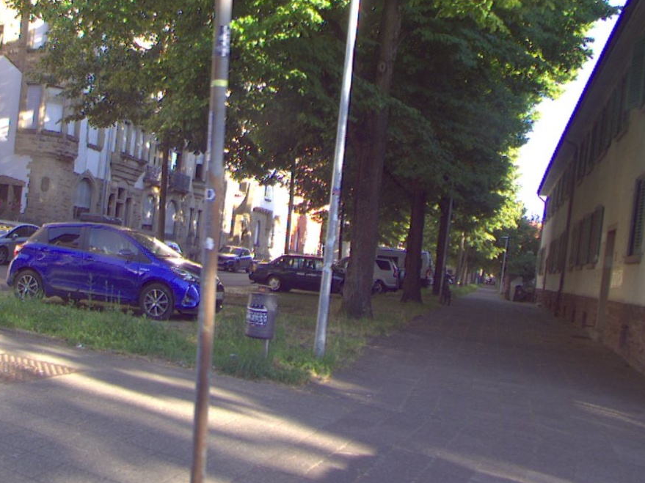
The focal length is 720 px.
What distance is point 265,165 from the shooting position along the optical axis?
25.5 metres

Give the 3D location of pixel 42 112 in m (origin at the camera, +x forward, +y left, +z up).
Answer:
(31.44, 12.71, 5.67)

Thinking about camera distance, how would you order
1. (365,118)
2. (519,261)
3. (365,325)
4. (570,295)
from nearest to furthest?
1. (365,325)
2. (365,118)
3. (570,295)
4. (519,261)

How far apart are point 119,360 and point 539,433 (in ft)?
13.8

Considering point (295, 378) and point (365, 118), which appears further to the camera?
point (365, 118)

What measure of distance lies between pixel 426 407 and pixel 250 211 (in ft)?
175

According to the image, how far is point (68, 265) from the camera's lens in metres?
11.9

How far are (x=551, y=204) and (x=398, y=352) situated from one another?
30.2m

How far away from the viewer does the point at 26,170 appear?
31.9 m

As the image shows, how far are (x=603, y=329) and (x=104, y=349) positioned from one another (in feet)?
42.9

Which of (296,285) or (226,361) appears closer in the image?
(226,361)

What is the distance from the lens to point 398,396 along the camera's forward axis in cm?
759

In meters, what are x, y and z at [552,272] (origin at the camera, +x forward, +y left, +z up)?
(33.87, -9.84, -1.33)

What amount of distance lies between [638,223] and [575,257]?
1033cm

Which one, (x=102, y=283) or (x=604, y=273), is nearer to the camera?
(x=102, y=283)

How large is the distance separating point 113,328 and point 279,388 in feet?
9.57

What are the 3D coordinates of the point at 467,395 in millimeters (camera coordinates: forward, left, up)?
(8327, -1554, -1634)

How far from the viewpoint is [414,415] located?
6.90 metres

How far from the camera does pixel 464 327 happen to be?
56.0 feet

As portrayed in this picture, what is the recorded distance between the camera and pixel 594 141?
75.0ft

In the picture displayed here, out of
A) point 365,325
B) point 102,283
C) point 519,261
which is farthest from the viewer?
point 519,261

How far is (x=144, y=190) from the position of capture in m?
41.0

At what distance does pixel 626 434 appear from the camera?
24.4 ft
